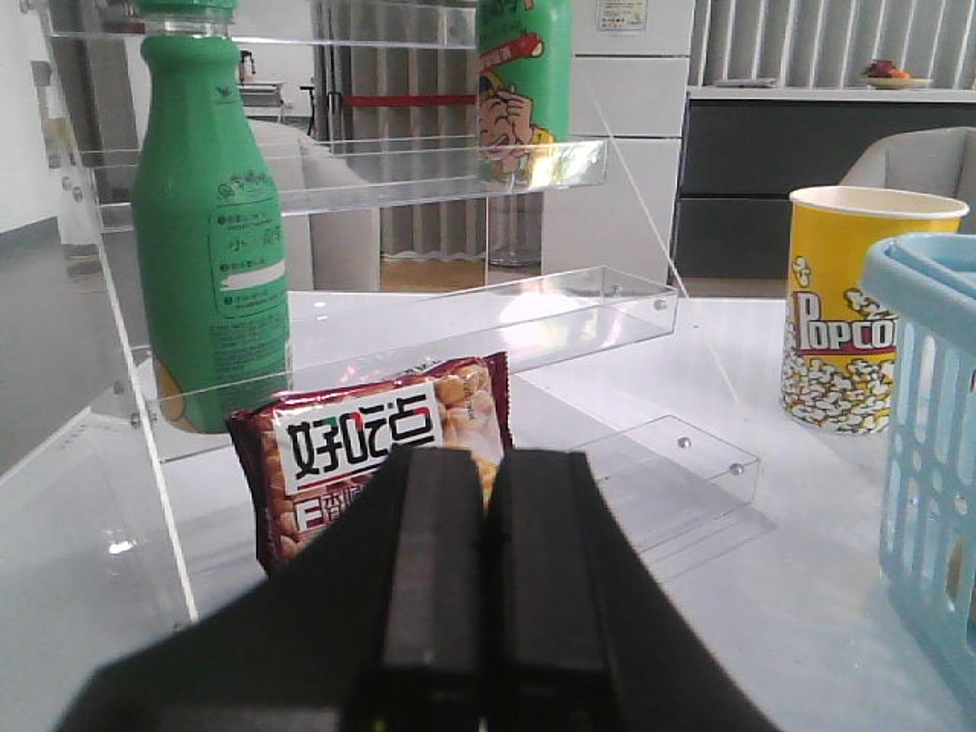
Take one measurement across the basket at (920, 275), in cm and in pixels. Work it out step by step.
Actual size ≈ 20.2 cm
Edge pixels: (918, 234), (918, 638)
Size in the image = 638 − 234 = 404 px
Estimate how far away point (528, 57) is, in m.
0.487
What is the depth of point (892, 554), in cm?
39.8
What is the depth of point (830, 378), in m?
0.578
